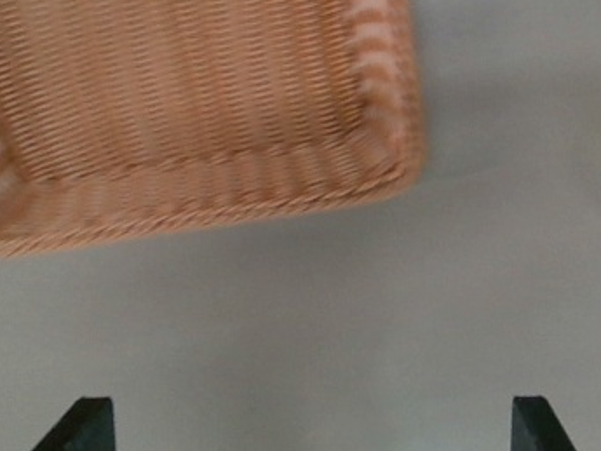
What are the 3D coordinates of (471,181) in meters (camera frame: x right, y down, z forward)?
(0.137, -0.035, 0.534)

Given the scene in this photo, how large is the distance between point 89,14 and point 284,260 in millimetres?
241

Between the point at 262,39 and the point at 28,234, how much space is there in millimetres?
219

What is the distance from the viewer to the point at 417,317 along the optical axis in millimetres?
583

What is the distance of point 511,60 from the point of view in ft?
1.62

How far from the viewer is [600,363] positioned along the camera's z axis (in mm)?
597

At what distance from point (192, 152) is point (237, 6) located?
4.65 inches

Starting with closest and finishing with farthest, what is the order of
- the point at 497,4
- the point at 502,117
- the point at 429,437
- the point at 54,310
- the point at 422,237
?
the point at 497,4
the point at 502,117
the point at 422,237
the point at 54,310
the point at 429,437

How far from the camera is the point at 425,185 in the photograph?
0.54 meters

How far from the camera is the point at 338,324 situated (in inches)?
23.14

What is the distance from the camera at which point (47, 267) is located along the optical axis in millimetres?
574

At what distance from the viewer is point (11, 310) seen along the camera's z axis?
1.940 feet

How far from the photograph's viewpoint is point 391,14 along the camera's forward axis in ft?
1.39

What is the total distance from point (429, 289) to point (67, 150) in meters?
0.31

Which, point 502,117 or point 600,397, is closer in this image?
point 502,117

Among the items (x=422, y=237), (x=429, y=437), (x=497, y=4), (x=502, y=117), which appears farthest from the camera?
(x=429, y=437)

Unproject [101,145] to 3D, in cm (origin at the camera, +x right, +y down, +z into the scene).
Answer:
(-15.2, -6.3, 53.0)

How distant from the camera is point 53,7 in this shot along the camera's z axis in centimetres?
48.8

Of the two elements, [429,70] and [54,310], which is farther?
[54,310]

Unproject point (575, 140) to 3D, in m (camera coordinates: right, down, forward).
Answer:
(0.219, -0.068, 0.518)

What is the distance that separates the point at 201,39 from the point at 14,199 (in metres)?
0.19

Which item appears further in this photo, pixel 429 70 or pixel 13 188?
pixel 13 188

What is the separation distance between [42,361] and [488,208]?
400mm
